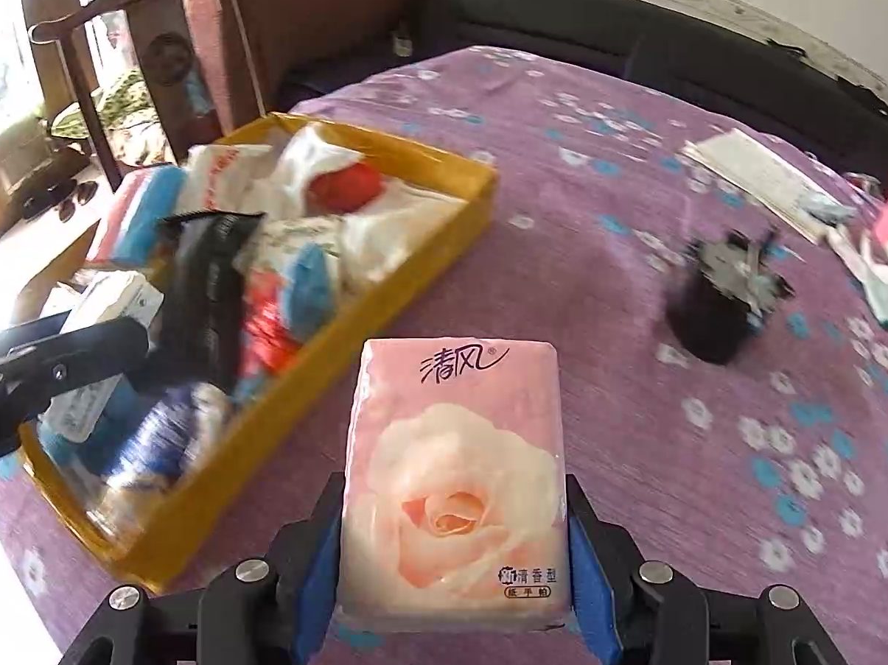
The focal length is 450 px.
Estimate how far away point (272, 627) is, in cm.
6.5
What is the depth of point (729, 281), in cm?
21.9
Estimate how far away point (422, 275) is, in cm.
24.9
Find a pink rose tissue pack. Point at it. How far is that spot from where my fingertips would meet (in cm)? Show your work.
Where the fingertips would meet: pixel (453, 490), depth ≈ 12.9 cm
Pink rose tissue pack: pixel (455, 484), depth ≈ 10.1 cm
Forward = object depth - fingertip depth = 10.1 - 12.9 = -2.8 cm
Right of the fingertips ≈ 0.0 cm
Down from the fingertips ≈ -0.9 cm
Straight-line distance = sqrt(forward^2 + right^2 + down^2) = sqrt((-2.8)^2 + 0.0^2 + (-0.9)^2) = 2.9 cm
